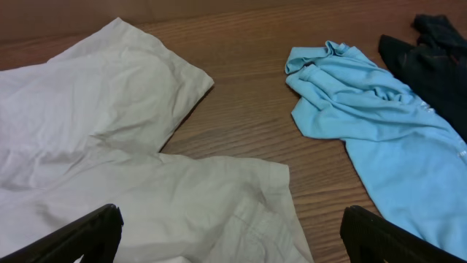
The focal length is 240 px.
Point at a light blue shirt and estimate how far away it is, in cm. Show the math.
Position in the image: (357, 107)
Endpoints: (358, 174), (428, 106)
Size in the image = √((428 − 358)² + (174 − 106)²) = 98 px
Real size ≈ 13.8 cm
Depth = focal length × real size ÷ size in the image = 240 × 13.8 ÷ 98 = 33.8 cm
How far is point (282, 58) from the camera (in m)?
0.43
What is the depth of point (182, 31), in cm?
45.4
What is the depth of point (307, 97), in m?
0.37
